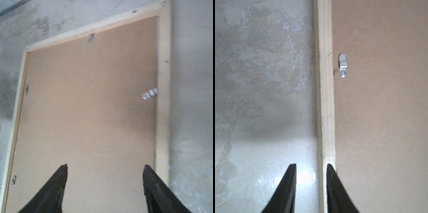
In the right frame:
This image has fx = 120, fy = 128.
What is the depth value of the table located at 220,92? ~11.2 cm
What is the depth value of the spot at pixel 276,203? ~5.9 cm
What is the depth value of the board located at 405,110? ~16.3 cm
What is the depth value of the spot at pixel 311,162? ~14.0 cm
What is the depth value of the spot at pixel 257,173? ~12.6 cm
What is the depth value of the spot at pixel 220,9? ~10.7 cm
